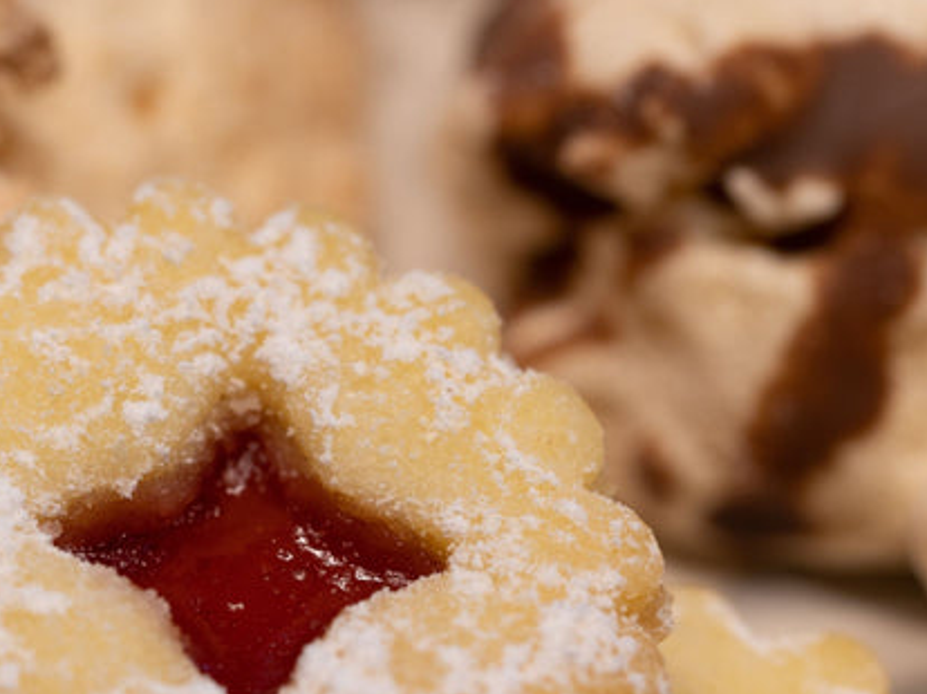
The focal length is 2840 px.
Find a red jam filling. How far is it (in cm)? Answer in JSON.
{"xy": [256, 565], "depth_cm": 15.2}
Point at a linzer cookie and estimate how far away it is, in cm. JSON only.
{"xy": [227, 616], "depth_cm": 14.9}
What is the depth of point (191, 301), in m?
0.16
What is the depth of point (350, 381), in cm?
15.4
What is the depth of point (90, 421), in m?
0.15
